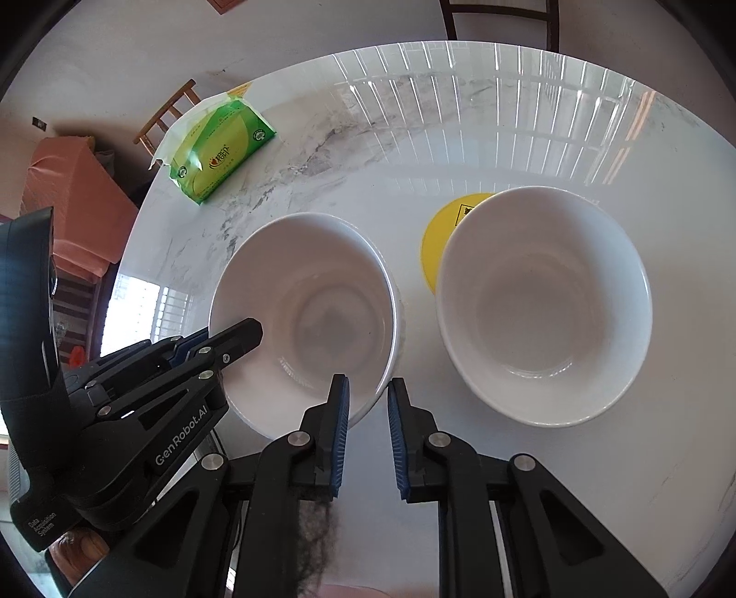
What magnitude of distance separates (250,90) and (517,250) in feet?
1.645

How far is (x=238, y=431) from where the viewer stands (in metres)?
0.219

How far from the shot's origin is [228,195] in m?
0.287

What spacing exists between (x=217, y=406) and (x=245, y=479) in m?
0.046

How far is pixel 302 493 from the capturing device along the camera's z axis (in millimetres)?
66

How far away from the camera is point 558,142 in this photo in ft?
0.562

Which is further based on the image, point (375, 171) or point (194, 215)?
point (194, 215)

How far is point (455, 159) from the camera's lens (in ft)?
0.657

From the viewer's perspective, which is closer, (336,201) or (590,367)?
(590,367)

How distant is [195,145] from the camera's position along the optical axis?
24.6 cm

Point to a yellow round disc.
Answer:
[437, 239]

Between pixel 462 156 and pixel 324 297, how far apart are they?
160 mm

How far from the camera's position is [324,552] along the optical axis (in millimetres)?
171

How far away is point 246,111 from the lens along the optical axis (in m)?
0.236

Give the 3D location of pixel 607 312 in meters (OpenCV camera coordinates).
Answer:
(0.137, 0.000, 0.118)

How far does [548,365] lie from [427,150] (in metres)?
0.192

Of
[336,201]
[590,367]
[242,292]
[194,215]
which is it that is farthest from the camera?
[194,215]

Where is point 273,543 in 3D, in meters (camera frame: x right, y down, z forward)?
(-0.019, 0.048, 0.042)
